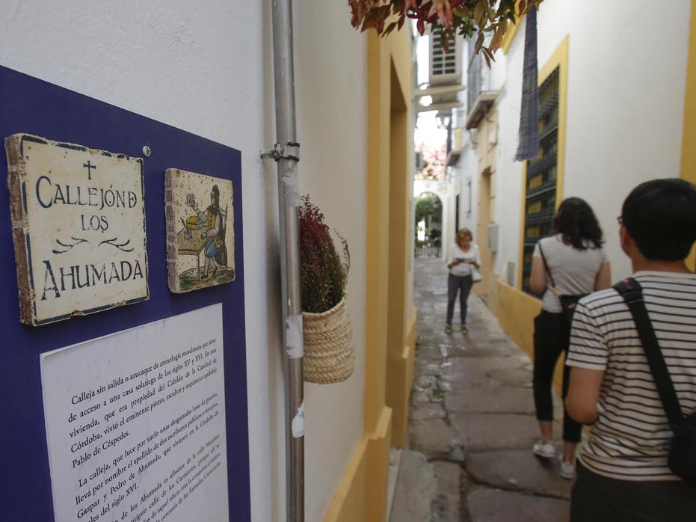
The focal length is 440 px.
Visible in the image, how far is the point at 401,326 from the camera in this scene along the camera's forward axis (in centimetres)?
411

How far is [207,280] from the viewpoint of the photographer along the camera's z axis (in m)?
0.84

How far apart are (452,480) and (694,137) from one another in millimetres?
2737

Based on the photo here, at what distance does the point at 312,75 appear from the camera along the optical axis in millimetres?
1606

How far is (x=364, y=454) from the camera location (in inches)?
102

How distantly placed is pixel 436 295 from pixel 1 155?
1174cm

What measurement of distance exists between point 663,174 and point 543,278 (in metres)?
1.11

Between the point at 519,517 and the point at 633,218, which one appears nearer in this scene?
the point at 633,218

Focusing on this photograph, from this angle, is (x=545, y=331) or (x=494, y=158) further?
(x=494, y=158)

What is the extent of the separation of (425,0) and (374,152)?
63.2 inches

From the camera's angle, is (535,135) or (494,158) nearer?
(535,135)

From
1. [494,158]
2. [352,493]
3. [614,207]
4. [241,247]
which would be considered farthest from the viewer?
[494,158]

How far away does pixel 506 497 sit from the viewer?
10.2 ft

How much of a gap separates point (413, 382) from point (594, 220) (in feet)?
9.47

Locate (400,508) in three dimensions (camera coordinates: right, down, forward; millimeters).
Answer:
(355, 1727, 3084)

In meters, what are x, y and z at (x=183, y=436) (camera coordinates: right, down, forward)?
(-0.31, 0.33, 0.80)

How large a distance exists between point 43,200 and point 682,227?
65.3 inches

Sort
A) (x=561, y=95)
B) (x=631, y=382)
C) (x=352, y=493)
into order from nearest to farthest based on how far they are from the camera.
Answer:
(x=631, y=382)
(x=352, y=493)
(x=561, y=95)

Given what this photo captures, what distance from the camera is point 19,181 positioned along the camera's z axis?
1.53 feet

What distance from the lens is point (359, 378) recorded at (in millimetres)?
2600

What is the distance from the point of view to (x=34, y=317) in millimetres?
486

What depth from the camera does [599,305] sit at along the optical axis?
1.48m

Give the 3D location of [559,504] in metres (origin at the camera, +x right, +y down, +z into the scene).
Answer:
(1.39, 1.61, 3.03)
